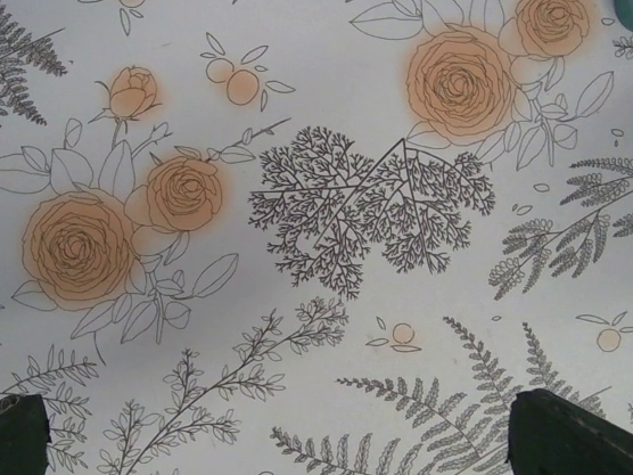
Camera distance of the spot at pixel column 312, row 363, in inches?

6.7 inches

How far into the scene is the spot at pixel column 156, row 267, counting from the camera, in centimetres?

16.6 centimetres

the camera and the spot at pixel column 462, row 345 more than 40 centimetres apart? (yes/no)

No

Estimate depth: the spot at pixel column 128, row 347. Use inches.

6.4 inches

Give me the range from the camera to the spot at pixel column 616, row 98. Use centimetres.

18.8 centimetres

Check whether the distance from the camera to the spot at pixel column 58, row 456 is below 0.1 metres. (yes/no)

No

